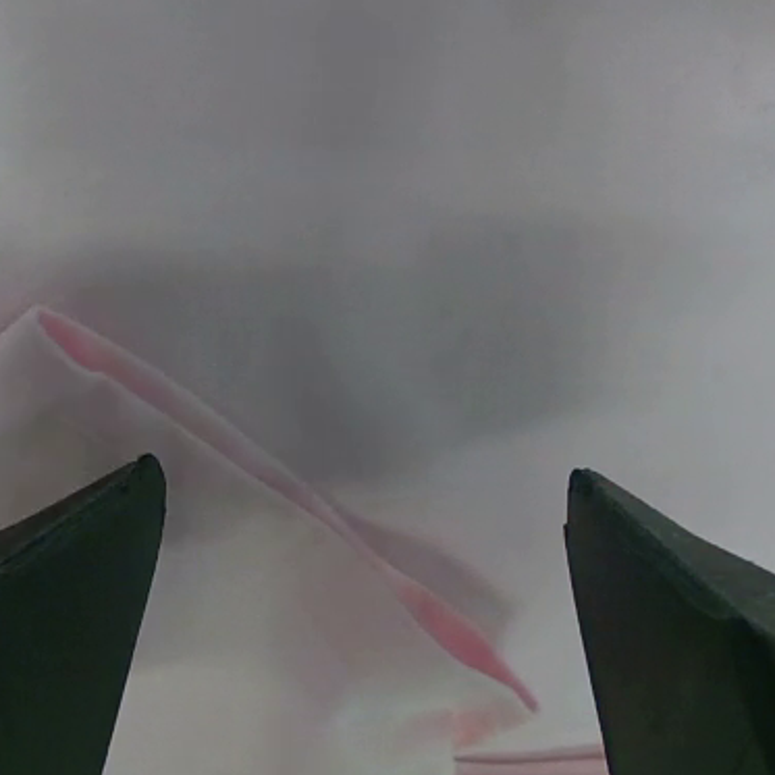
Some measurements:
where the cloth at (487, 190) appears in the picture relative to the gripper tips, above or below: above
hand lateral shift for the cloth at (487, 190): 2.4 cm right
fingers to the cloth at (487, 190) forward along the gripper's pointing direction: 5.2 cm
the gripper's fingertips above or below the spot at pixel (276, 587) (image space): above
